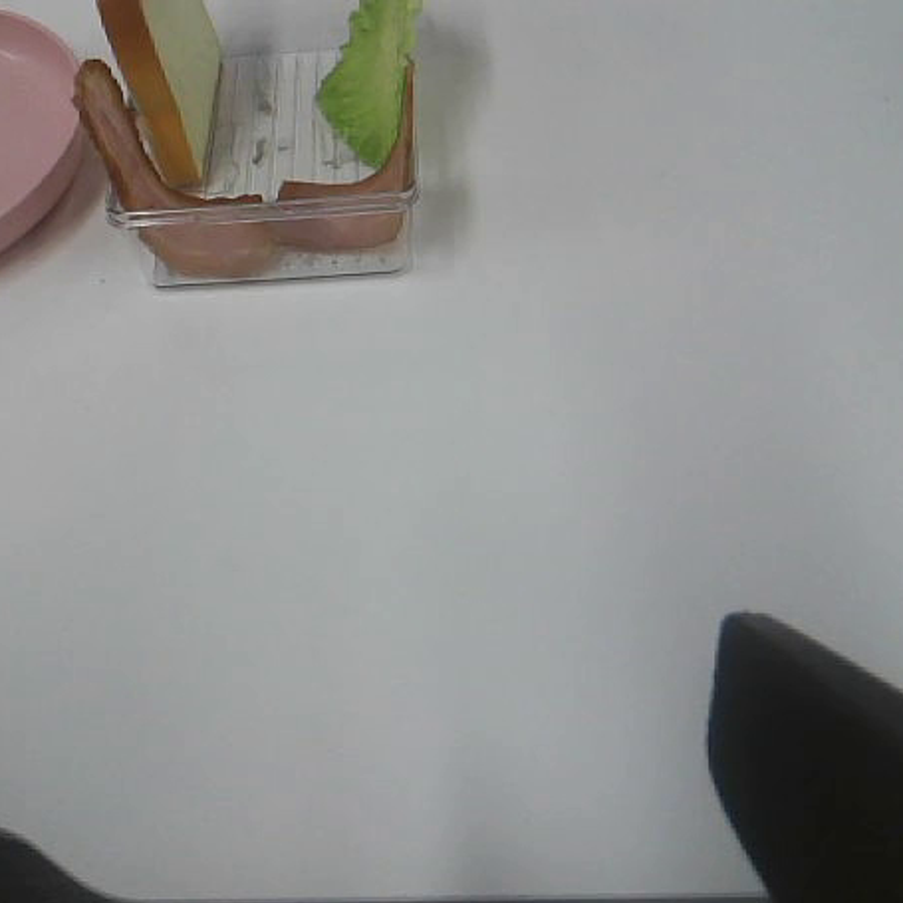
Suppose a robot must pull the bacon at (211, 217), not push it, so it lines up with the image centre. Which side of the bacon at (211, 217) should the gripper hold, left or right?
right
If the lettuce at (368, 76) stays put and the bread at (165, 76) is nudged sideways toward it, is the bread at (165, 76) nudged left or right?
right
Is the gripper's left side, from the camera's view, the side facing the bacon at (211, 217)?
yes
Along the image's horizontal, which way should someone push the bread at (165, 76) to move it toward the lettuce at (368, 76), right or left?
right
